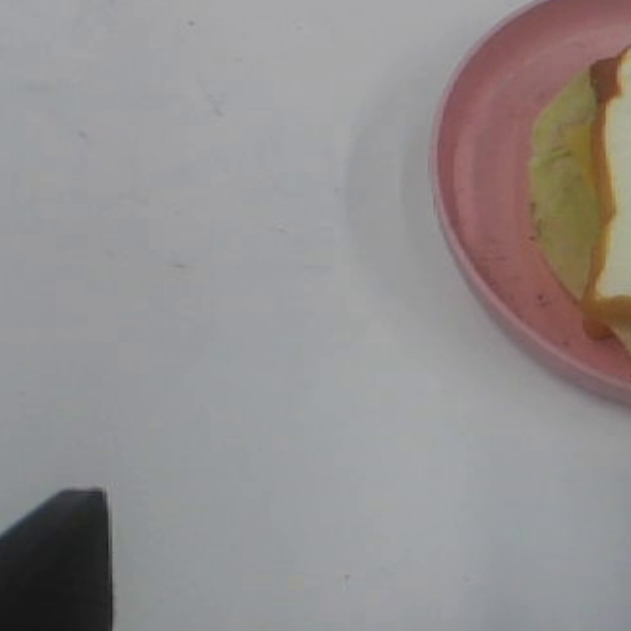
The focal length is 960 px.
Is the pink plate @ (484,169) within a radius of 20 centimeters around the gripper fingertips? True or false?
false
